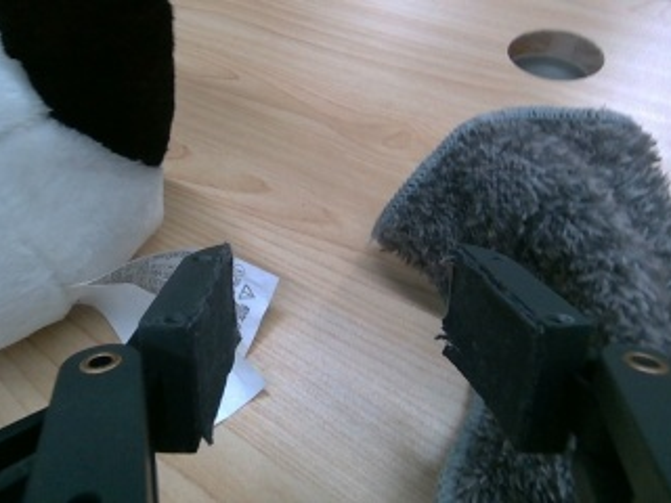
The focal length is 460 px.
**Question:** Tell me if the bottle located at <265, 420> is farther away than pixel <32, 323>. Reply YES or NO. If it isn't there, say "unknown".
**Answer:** unknown

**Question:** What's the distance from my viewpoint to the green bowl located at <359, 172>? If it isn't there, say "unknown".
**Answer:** unknown

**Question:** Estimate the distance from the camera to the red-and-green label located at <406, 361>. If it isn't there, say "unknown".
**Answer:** unknown

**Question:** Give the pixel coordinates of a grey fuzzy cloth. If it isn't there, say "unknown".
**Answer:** <565, 210>

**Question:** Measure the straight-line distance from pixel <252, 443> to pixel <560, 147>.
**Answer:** 5.3 inches

